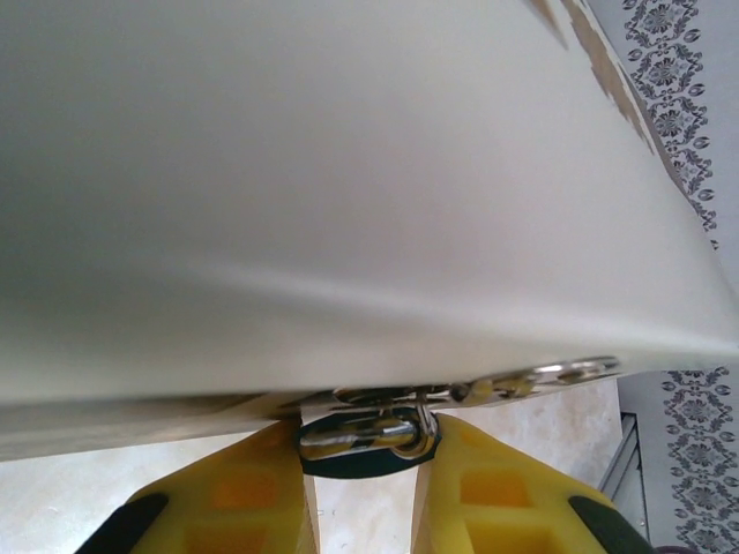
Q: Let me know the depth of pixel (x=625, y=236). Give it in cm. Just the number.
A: 7.2
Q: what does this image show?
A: A close-up from a gripper camera of yellow gripper fingers at a shiny metal fitting on the edge of a pale, worn panel.
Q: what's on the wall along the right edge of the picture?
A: dark floral patterned wallpaper
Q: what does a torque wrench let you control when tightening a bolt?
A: how much torque is applied
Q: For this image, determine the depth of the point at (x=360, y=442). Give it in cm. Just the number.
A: 7.3
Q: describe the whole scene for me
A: A smooth off-white panel with chipped edges fills most of the view, with shiny metal hardware along its lower edge. Two yellow gripper fingers with dark parts reach in from the bottom around the metal piece. Behind them are a light mottled floor and a pale wall with a dark floral pattern.
